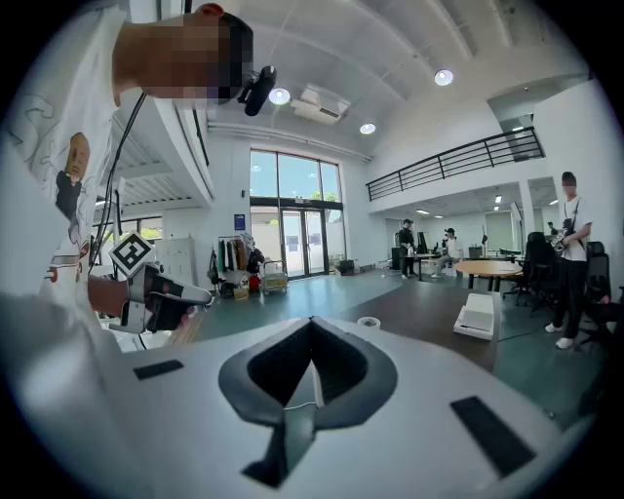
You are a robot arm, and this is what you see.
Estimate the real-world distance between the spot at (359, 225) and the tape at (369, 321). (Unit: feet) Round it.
About 18 feet.
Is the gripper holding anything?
No, the gripper doesn't appear to be holding anything.
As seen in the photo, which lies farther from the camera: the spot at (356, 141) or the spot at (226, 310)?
The spot at (356, 141).
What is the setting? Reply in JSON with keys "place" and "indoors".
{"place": "large open office or workshop", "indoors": true}
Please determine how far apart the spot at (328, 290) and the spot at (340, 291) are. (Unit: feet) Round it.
About 1 foot.
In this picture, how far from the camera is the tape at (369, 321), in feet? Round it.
About 2 feet.
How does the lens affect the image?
The wide fisheye lens bends straight lines and leaves the corners dark.
